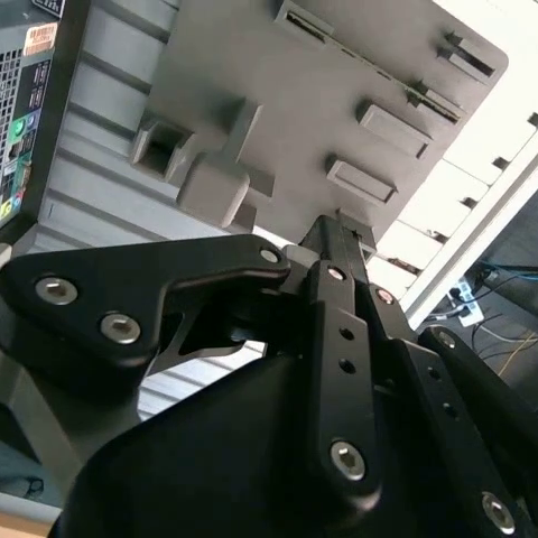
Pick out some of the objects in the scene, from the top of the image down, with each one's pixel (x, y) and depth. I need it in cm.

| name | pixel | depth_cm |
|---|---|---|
| gray plastic panel | [314, 68] | 31.3 |
| gray plastic panel | [377, 120] | 32.3 |
| gray plastic panel | [346, 175] | 34.7 |

